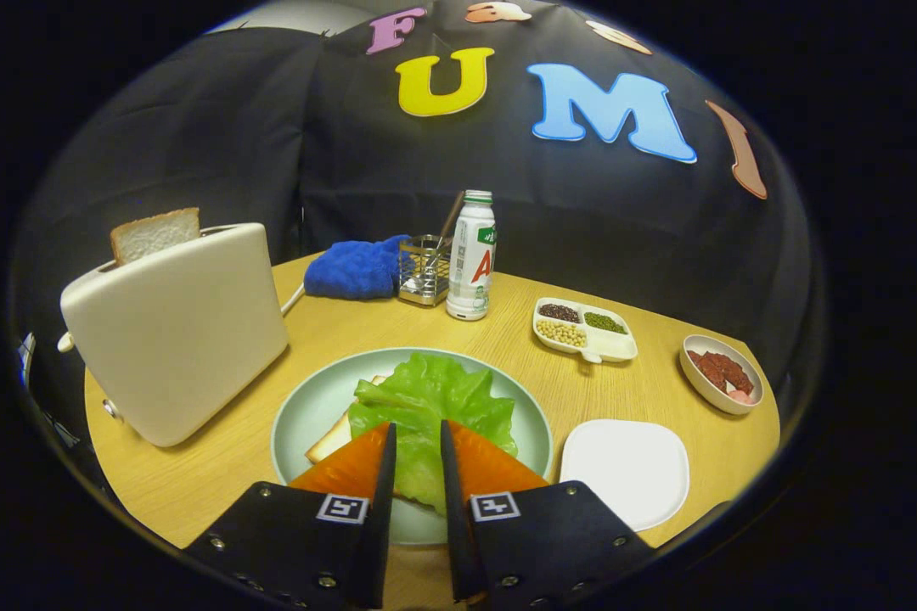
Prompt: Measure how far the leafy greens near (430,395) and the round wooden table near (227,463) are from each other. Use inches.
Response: 7.5 in

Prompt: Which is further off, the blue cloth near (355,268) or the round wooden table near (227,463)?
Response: the blue cloth

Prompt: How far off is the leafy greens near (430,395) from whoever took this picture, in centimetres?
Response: 20.1 cm

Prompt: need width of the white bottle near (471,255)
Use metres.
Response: 0.058 m

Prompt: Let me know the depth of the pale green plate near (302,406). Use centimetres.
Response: 20.4 cm

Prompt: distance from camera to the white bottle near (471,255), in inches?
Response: 14.1 in

